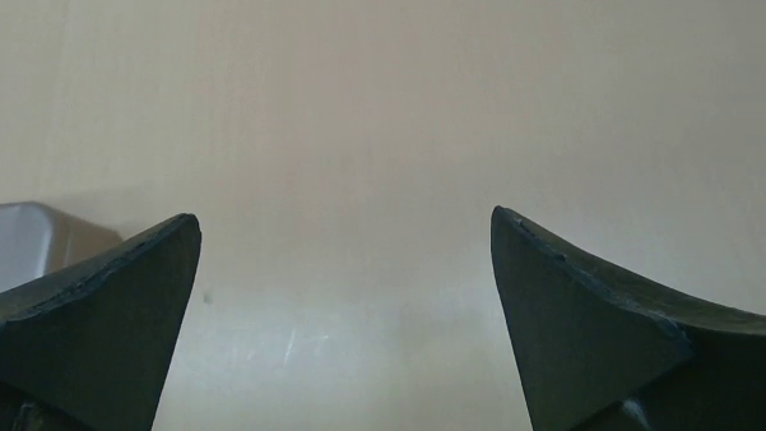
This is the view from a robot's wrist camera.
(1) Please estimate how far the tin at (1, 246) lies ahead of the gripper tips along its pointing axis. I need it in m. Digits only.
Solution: 0.061
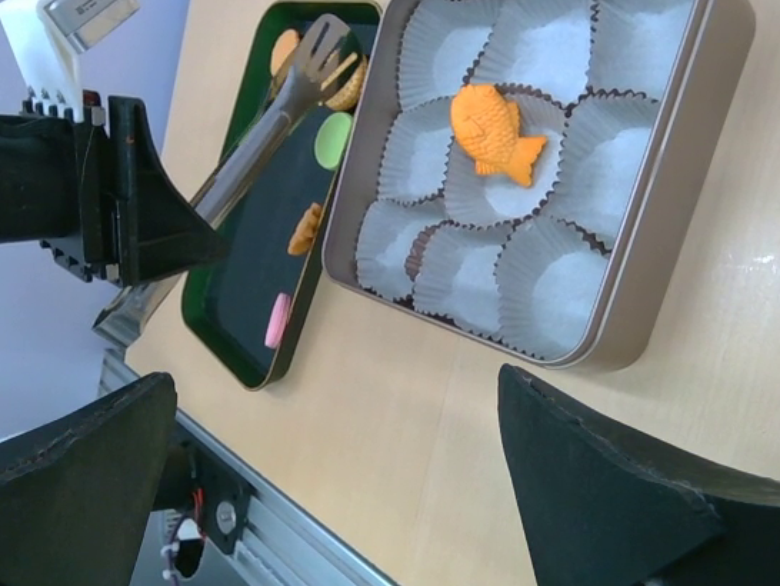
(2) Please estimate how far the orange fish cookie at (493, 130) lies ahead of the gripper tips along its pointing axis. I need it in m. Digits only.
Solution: 0.184
